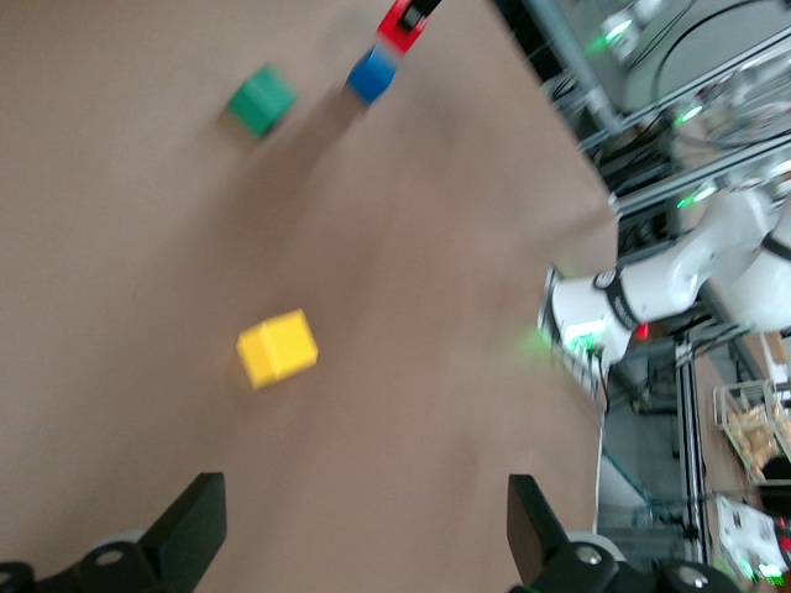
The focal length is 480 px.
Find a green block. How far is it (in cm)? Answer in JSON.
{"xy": [265, 98], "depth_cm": 55.3}
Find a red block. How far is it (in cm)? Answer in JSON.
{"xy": [393, 25], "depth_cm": 59.9}
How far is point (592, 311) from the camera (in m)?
0.909
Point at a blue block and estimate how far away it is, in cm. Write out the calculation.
Position in the image: (372, 74)
Edge pixels: (359, 61), (387, 87)
Span in the image = sqrt((387 - 359)^2 + (87 - 61)^2) = 38 px
Real span: about 5.5 cm
Distance from the camera = focal length * real span / span in the image = 480 * 5.5 / 38 = 69.5 cm
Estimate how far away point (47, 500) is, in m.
0.341
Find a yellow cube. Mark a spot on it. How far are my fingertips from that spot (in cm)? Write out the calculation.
Where the fingertips would meet: at (369, 483), depth: about 16.4 cm
Yellow cube: at (276, 349), depth: about 46.6 cm
Forward = object depth - fingertip depth = 46.6 - 16.4 = 30.2 cm
Right of the fingertips: about -11.0 cm
Down from the fingertips: about -1.7 cm
Distance = sqrt(forward^2 + right^2 + down^2) = sqrt(30.2^2 + (-11.0)^2 + (-1.7)^2) = 32.2 cm
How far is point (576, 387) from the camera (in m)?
0.968
